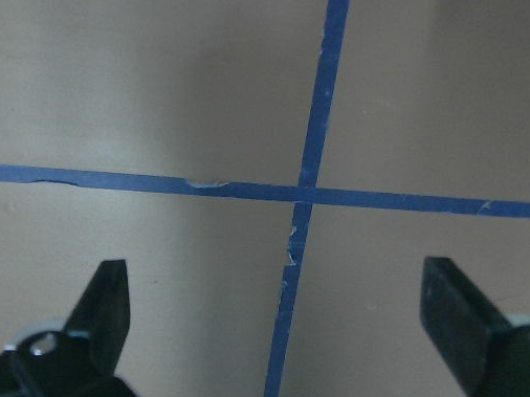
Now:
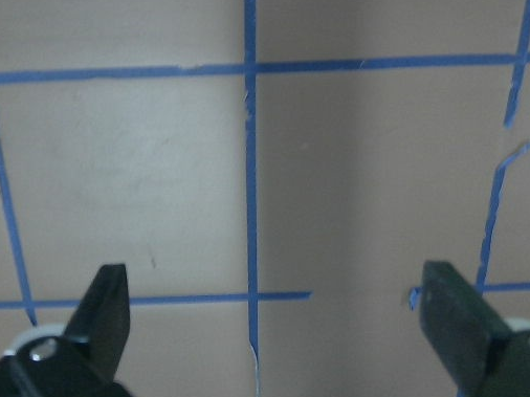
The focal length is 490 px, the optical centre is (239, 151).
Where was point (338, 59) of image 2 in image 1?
[450, 195]
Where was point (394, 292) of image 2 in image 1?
out of view
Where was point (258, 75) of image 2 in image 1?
[317, 206]
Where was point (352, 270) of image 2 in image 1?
out of view
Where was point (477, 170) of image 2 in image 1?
out of view
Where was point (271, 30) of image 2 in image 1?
[353, 142]
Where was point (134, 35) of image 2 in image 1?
[120, 122]
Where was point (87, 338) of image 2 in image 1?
on the gripper
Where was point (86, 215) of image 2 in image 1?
hidden
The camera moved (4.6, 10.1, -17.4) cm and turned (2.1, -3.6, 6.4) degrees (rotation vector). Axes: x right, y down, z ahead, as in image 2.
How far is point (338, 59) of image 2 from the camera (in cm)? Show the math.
In image 1: (450, 195)
Lens distortion: small
Without the rotation = (450, 195) rotated by (-2.1, 3.6, -6.4) degrees = (493, 188)
Disparity in x = 493 - 338 = 155 px
Pixels from centre = 493 - 239 = 254 px
Depth = (focal length * move right - pixels from centre * move ahead) / disparity = (490 * 4.6 - 254 * (-17.4)) / 155 = (2254 - (-4419.6)) / 155 = 6673.6 / 155 = 43.1 cm
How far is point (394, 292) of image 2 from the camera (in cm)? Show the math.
In image 1: out of view, so can't triangulate
Depth by eye ~ 52.0 cm
